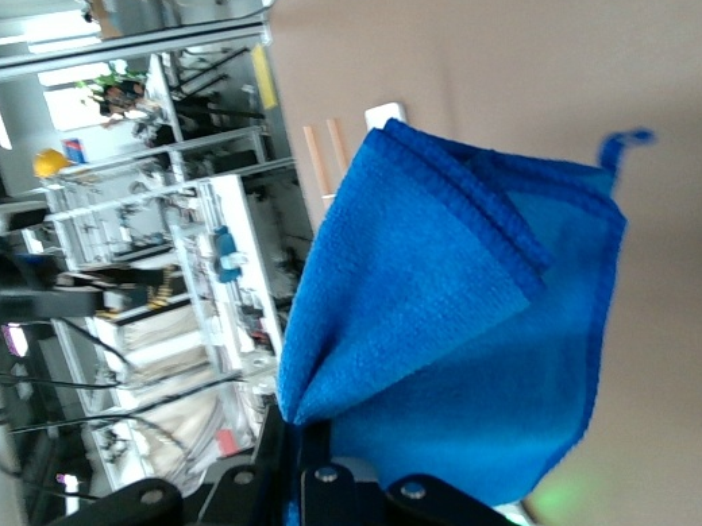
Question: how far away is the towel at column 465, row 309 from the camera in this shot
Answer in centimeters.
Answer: 14.6

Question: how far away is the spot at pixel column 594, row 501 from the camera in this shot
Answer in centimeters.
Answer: 68.7

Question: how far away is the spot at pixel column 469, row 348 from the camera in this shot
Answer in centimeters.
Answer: 16.1

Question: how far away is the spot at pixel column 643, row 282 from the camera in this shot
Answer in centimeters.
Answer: 51.4

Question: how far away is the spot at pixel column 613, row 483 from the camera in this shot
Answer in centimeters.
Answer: 64.3

